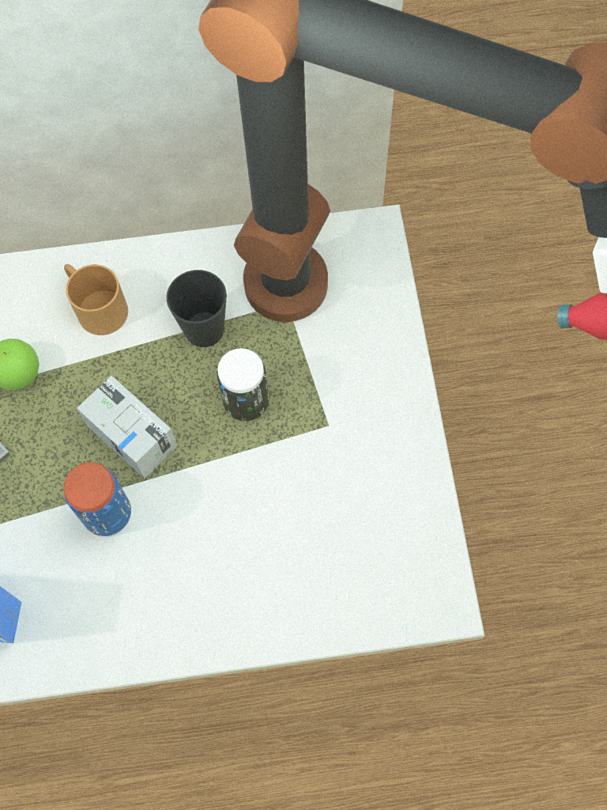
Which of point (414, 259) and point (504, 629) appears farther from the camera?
point (414, 259)

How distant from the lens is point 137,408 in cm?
149.9

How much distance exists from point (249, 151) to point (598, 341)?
4.958 feet

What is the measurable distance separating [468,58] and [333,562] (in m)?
0.726

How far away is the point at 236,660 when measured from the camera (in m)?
1.438

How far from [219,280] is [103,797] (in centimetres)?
123.9

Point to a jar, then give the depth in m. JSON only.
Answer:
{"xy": [97, 499], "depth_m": 1.390}

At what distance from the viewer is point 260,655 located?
1441mm

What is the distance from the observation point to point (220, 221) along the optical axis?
1969 millimetres

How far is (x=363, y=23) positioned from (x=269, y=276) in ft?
1.792

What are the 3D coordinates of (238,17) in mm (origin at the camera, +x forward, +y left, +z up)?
(1038, 65, 387)

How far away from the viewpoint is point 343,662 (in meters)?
2.283

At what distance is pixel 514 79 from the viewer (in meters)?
1.086

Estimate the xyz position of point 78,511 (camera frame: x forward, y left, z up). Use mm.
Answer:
(1402, 304, -144)

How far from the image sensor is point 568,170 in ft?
3.766

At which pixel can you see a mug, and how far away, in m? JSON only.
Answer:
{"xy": [95, 295], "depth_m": 1.651}

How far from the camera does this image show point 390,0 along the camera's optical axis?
149.1 centimetres

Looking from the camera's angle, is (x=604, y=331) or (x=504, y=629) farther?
(x=504, y=629)

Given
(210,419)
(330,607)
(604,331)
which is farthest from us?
(210,419)
